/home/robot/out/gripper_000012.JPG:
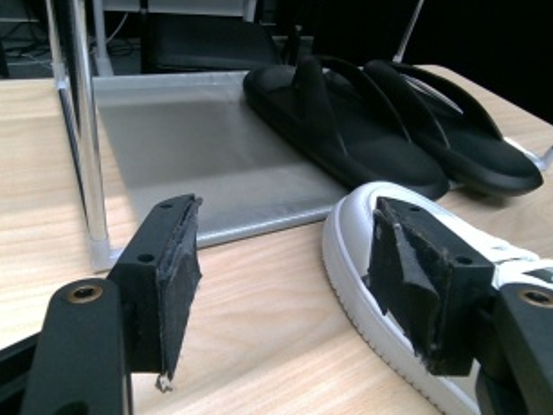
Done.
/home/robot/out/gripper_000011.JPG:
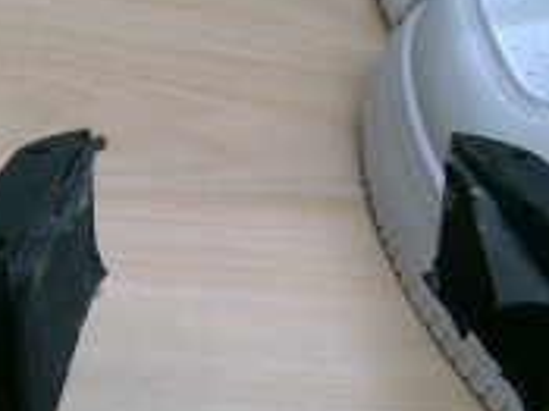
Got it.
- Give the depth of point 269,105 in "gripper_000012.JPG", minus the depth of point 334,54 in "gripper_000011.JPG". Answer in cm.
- 13.2 cm.
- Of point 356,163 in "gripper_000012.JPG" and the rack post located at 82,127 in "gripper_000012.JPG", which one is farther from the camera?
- Point 356,163 in "gripper_000012.JPG".
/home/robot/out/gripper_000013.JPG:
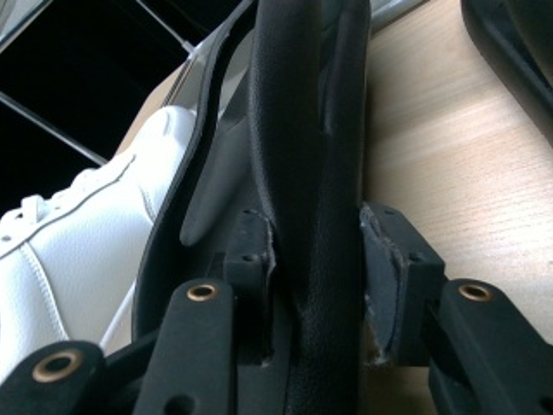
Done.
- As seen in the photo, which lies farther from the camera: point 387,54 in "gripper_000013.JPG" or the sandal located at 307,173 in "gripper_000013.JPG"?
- Point 387,54 in "gripper_000013.JPG".
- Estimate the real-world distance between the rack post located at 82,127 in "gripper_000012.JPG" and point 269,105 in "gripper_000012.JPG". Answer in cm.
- 24.9 cm.
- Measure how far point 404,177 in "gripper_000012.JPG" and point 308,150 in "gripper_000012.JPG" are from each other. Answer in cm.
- 8.5 cm.
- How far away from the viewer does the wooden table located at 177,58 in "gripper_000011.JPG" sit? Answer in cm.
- 23.9 cm.
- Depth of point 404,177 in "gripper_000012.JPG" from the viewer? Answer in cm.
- 32.4 cm.
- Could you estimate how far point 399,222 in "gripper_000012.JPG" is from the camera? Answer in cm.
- 9.3 cm.
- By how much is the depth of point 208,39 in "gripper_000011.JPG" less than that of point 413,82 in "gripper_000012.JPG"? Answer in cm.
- 25.9 cm.
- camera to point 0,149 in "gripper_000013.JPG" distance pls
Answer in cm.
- 118.8 cm.
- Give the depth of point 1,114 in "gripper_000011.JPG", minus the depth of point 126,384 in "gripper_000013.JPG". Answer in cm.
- 13.1 cm.
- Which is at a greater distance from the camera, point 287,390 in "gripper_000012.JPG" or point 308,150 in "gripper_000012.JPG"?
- Point 308,150 in "gripper_000012.JPG".
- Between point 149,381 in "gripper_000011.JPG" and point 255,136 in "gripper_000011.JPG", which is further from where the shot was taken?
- Point 255,136 in "gripper_000011.JPG".
